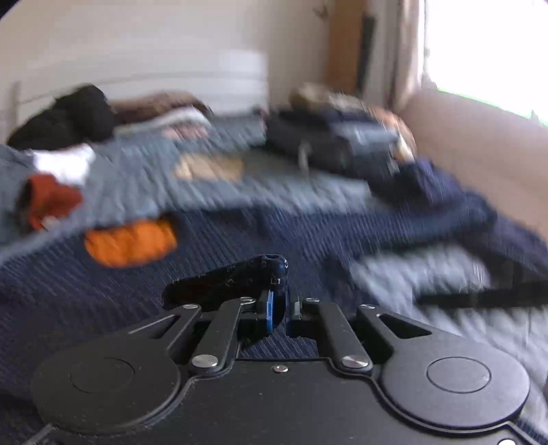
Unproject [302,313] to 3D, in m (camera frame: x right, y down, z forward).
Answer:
(0.010, 0.038, 0.105)

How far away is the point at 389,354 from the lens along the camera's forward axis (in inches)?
2.54

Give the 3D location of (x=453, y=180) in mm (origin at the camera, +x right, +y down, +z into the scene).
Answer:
(445, -116, 543)

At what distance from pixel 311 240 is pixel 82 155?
71.9 cm

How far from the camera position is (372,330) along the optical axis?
79 millimetres

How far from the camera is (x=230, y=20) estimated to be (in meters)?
1.271

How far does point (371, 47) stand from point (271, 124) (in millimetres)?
1391

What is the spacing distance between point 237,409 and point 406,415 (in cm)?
3.7

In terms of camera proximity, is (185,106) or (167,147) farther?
(185,106)

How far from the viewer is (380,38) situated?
133.6 cm

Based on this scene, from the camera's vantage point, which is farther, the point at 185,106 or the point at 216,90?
the point at 216,90

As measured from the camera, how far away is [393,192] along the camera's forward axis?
1.703 ft

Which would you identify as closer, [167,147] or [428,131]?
[167,147]

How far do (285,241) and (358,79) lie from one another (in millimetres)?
1740

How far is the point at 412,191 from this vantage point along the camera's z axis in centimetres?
48.8

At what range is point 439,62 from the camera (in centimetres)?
116.9

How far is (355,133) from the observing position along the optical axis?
1.975 feet

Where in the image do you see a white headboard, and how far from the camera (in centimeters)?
(206, 72), 134.3 centimeters
